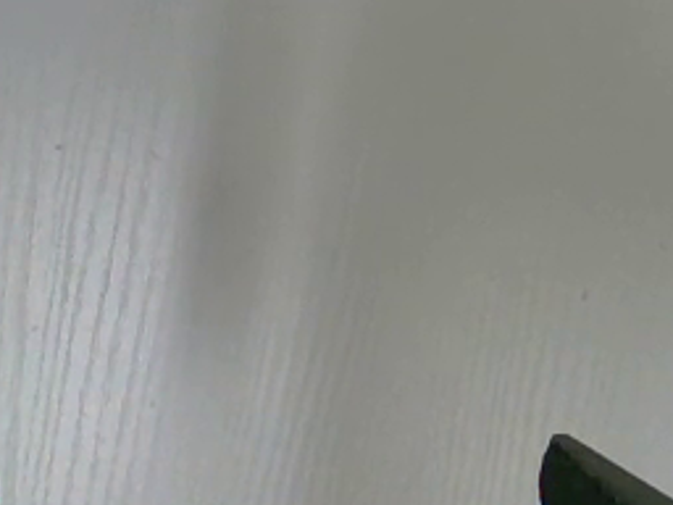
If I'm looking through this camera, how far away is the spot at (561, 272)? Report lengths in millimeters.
302
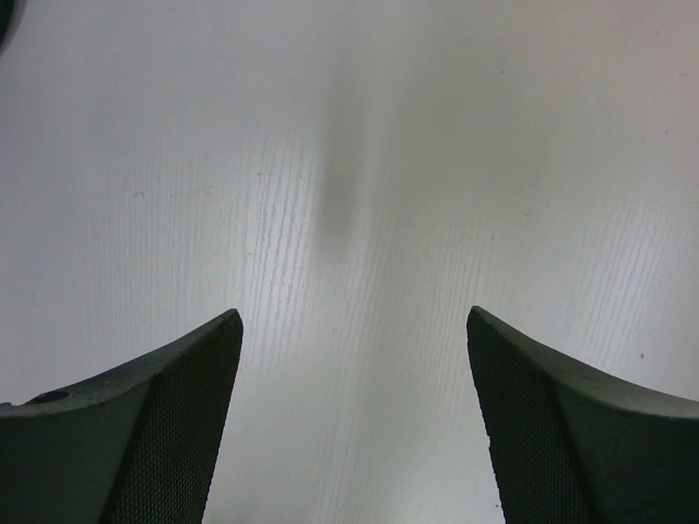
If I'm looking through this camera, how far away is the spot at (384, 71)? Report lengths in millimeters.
257
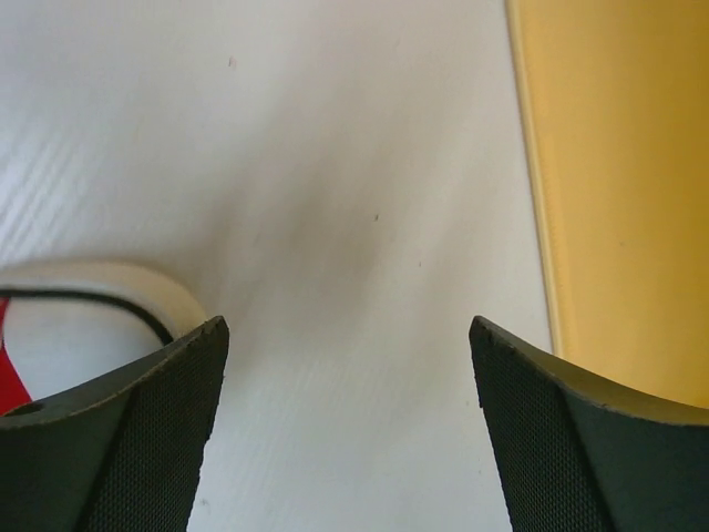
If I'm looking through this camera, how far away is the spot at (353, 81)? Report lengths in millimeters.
204
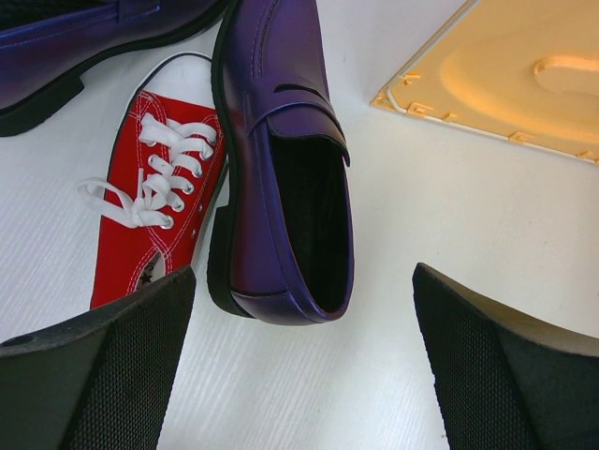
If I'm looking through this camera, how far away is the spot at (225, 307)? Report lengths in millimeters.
286
